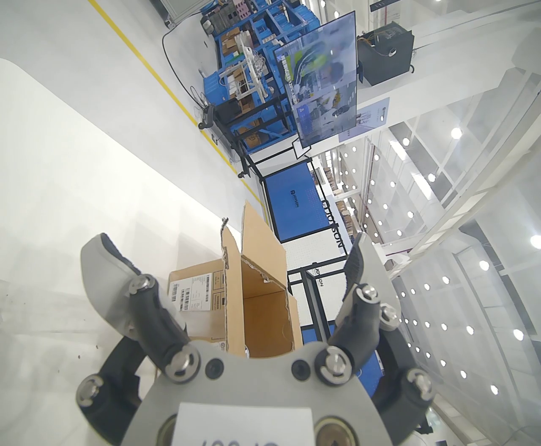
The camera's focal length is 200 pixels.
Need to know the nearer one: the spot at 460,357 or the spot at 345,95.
The spot at 345,95
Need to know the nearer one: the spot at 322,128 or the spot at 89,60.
The spot at 89,60
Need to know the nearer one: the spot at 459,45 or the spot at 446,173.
The spot at 459,45
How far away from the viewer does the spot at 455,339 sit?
5.35 metres
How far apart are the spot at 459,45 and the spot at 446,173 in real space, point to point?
2.55 metres
